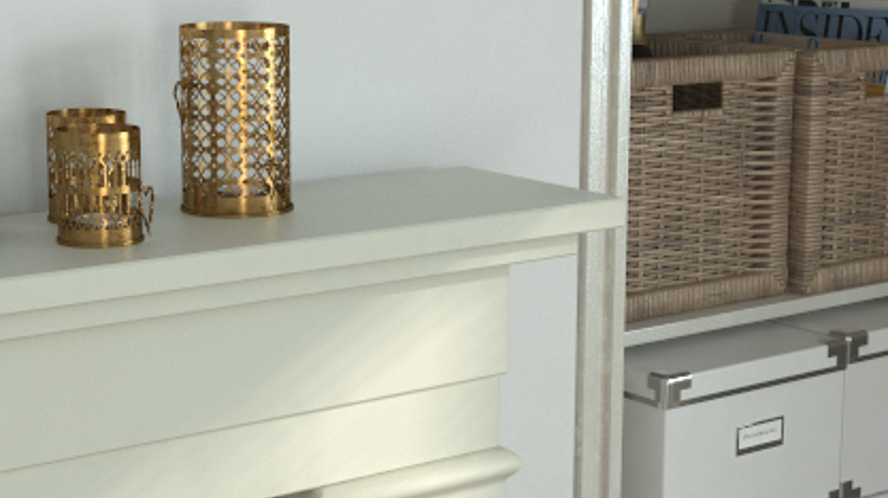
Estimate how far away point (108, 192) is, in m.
1.27
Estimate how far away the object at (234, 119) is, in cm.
142.4
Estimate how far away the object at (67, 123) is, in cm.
137.9
